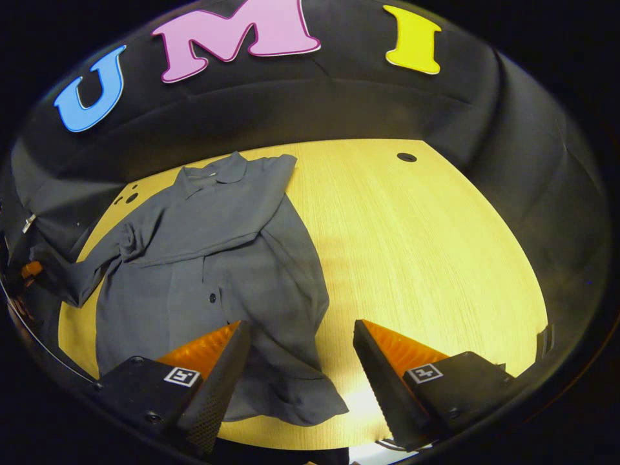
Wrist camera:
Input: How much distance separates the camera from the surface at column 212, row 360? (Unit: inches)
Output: ~3.1 in.
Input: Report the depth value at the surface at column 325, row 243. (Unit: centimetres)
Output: ~30.0 cm.
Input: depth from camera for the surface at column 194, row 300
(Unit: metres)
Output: ~0.225 m.
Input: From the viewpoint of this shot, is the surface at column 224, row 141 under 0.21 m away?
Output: No.
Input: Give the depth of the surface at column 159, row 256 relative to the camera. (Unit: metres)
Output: ~0.295 m.
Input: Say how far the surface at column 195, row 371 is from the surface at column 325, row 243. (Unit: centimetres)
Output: ~25.2 cm.
